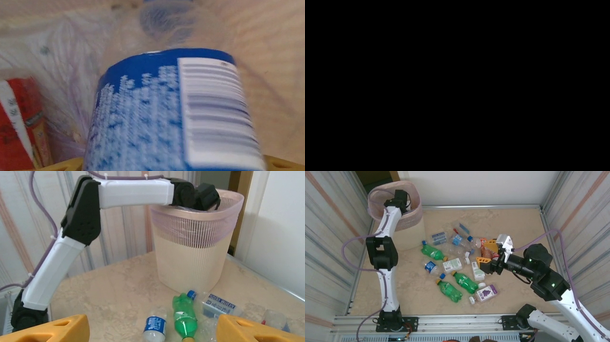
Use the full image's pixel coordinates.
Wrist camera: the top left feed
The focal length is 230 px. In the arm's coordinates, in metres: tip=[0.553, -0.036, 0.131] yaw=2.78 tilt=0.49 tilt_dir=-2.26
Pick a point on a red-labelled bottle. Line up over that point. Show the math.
Red-labelled bottle: pixel (10, 125)
Spot straight below the gripper: (167, 165)
Error right in the image ≈ -0.082 m
Error up in the image ≈ 0.010 m
Image right, in the arm's axes = (cos(yaw), sin(yaw)) = (cos(2.78), sin(2.78)) = (-0.935, 0.354)
Image up, in the arm's axes = (-sin(yaw), cos(yaw)) = (-0.354, -0.935)
Move = error right × image right + error up × image up = -0.082 × (-0.935, 0.354) + 0.010 × (-0.354, -0.935) = (0.073, -0.038) m
New position = tip + move = (0.553, -0.036) + (0.073, -0.038) = (0.626, -0.074) m
Distance to move = √(0.073² + (-0.038)²) = 0.082 m
Lined up before moving (within 0.02 m)? 0.082 ≥ 0.02, so no
